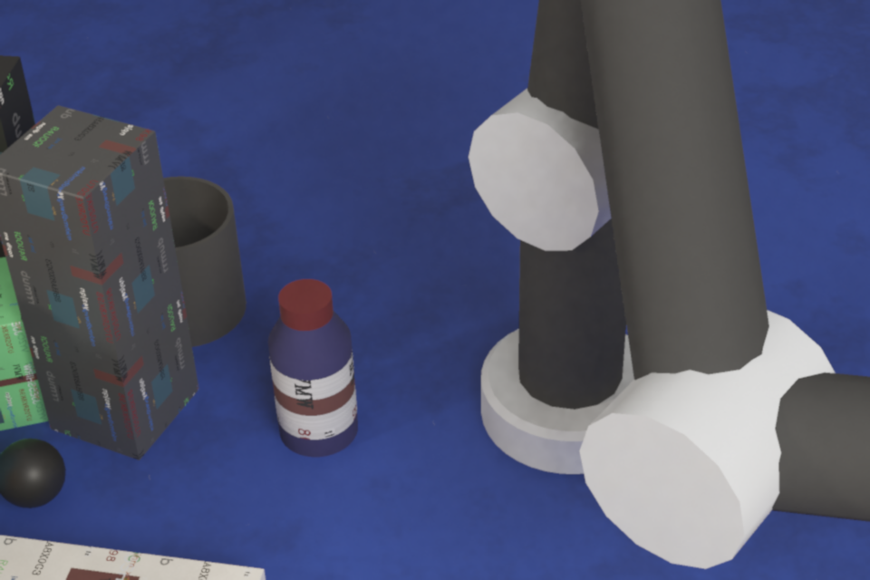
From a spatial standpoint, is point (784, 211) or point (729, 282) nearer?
point (729, 282)

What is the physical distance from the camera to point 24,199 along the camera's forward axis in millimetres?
817

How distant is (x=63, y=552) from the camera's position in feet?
2.721

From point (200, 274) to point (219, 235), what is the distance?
27 millimetres

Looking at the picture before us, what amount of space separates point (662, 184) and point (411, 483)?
311 mm

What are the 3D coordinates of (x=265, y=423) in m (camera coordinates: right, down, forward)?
(-0.103, 0.081, 0.942)

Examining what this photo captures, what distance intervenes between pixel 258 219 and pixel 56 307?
0.258 meters

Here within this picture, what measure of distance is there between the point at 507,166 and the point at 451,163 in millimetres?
355

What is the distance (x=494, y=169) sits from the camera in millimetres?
799

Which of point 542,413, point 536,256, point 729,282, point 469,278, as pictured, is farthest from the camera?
point 469,278

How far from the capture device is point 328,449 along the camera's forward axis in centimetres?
91.7

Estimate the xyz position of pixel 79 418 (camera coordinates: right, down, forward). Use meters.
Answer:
(-0.212, 0.076, 0.920)

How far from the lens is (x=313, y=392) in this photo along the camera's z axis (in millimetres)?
885

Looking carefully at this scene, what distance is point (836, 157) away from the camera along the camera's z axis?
113.9 centimetres

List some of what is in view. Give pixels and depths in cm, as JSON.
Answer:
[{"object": "ball", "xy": [31, 473], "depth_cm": 86.9}, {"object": "bottle", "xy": [313, 372], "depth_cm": 87.5}]

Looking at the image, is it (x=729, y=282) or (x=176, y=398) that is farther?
(x=176, y=398)

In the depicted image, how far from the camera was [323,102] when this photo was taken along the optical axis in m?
1.211

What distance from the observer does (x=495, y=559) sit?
85.6 cm
